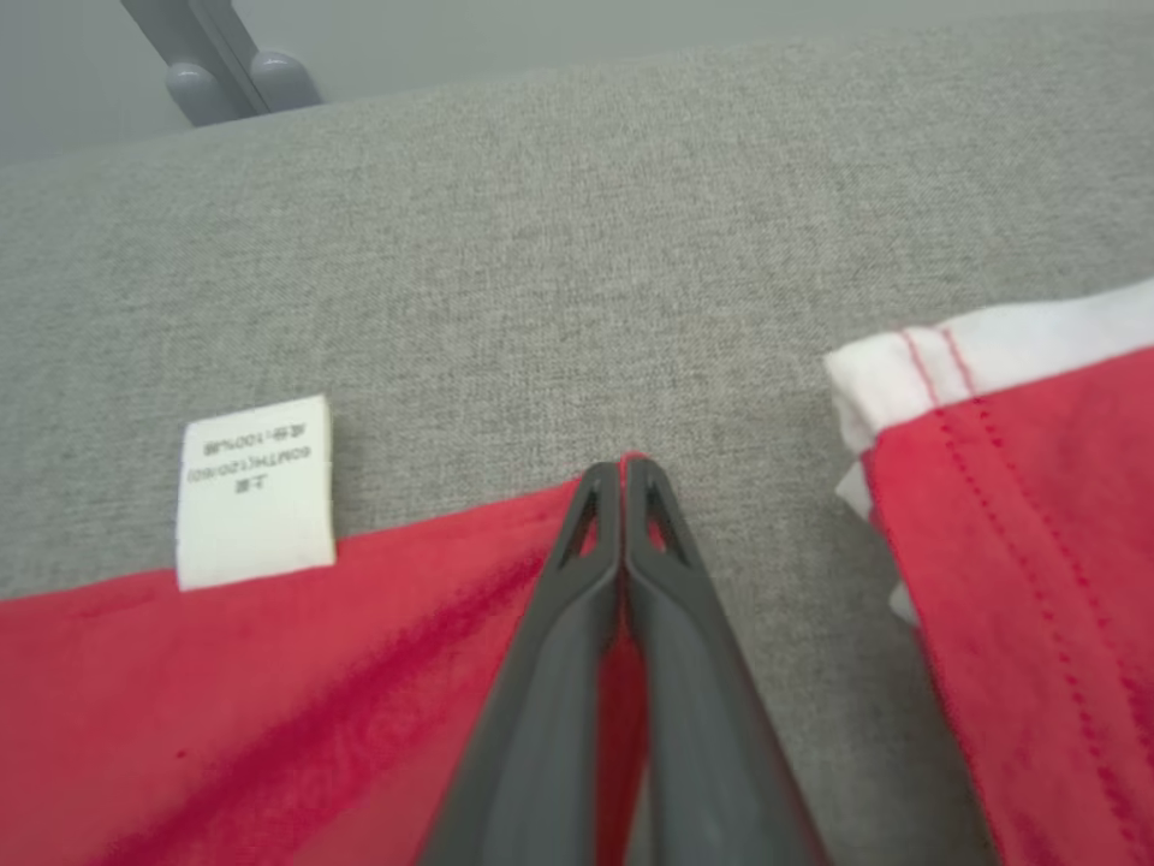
How wide must the gripper open to fit around the label? Report lengths in inches. Number only. -> 1.2
How far is the label from me, looking through this camera? Report lengths in inches. Number only. -> 4.2
